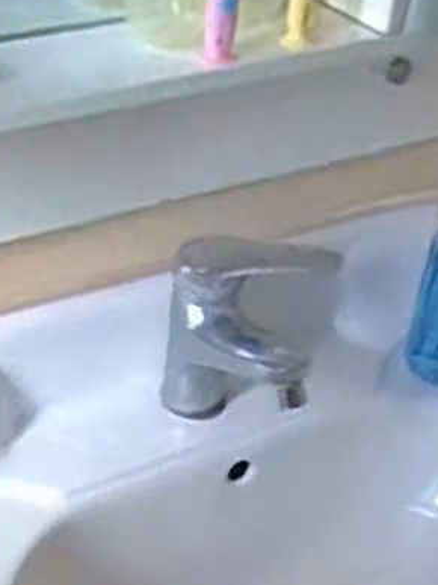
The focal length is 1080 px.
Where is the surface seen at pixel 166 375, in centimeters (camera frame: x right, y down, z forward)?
(-3.9, 6.1, 79.7)

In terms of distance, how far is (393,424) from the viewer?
33.73 inches

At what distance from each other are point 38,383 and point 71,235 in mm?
109

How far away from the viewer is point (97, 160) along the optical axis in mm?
763

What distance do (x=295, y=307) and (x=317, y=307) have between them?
0.020 m

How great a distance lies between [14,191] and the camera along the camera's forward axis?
0.727 m

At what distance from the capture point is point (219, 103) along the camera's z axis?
799 mm

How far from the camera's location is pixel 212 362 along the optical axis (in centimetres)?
77.7

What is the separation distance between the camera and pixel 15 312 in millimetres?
741

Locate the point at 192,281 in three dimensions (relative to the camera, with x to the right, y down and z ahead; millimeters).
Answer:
(-18, -7, 746)

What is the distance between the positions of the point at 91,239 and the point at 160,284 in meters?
0.060

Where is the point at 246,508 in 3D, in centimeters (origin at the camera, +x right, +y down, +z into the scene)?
(2.3, 17.4, 86.1)

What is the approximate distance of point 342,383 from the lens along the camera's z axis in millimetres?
867

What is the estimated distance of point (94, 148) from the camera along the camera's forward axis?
2.483 feet

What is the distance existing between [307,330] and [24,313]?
0.238 metres

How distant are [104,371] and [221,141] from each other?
18.9cm

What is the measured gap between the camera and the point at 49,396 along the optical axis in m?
0.777
